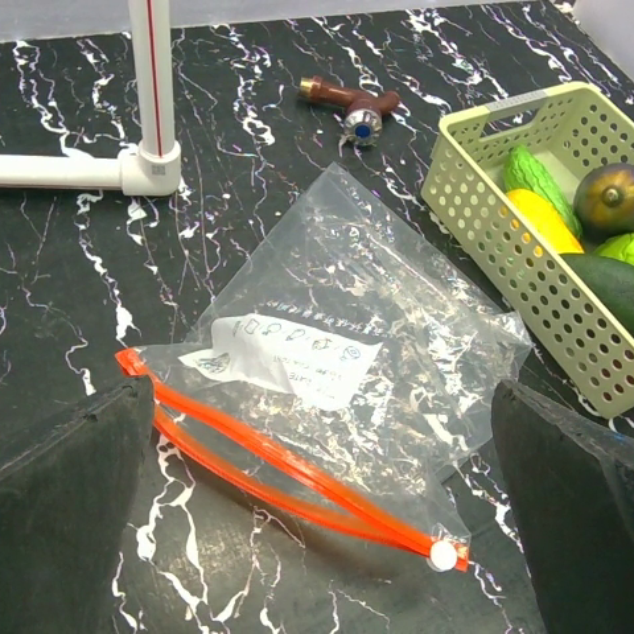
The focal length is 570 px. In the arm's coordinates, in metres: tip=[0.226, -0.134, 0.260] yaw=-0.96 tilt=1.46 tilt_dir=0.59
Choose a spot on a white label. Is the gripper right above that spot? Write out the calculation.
White label: pixel (275, 353)
Going straight down, the gripper lands at: (244, 568)
Offset right in the picture ≈ 0.003 m
Offset up in the picture ≈ 0.107 m
Picture right, in the arm's axes = (cos(yaw), sin(yaw)) = (cos(-0.96), sin(-0.96)) = (0.574, -0.819)
Picture up, in the arm's axes = (-sin(yaw), cos(yaw)) = (0.819, 0.574)
Move = offset right · picture right + offset up · picture up = 0.003 · (0.574, -0.819) + 0.107 · (0.819, 0.574) = (0.089, 0.059) m
Target = tip + move = (0.226, -0.134) + (0.089, 0.059) = (0.315, -0.075) m
Distance to move = √(0.089² + 0.059²) = 0.107 m
Lined up (within 0.02 m)? 0.107 ≥ 0.02, so no
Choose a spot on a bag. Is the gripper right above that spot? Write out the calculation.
Bag: pixel (337, 366)
Going straight down, the gripper lands at: (244, 568)
Offset right in the picture ≈ 0.039 m
Offset up in the picture ≈ 0.095 m
Picture right, in the arm's axes = (cos(yaw), sin(yaw)) = (cos(-0.96), sin(-0.96)) = (0.574, -0.819)
Picture up, in the arm's axes = (-sin(yaw), cos(yaw)) = (0.819, 0.574)
Move = offset right · picture right + offset up · picture up = 0.039 · (0.574, -0.819) + 0.095 · (0.819, 0.574) = (0.100, 0.023) m
Target = tip + move = (0.226, -0.134) + (0.100, 0.023) = (0.326, -0.111) m
Distance to move = √(0.100² + 0.023²) = 0.103 m
Lined up (within 0.02 m)? 0.103 ≥ 0.02, so no
